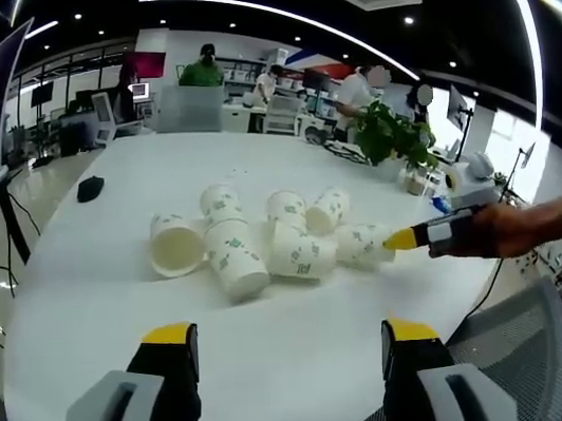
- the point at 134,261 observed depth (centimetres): 27.4
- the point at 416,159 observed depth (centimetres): 73.3
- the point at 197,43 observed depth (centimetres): 333.6
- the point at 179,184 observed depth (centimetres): 50.6
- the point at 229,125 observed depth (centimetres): 261.2
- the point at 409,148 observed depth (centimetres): 73.2
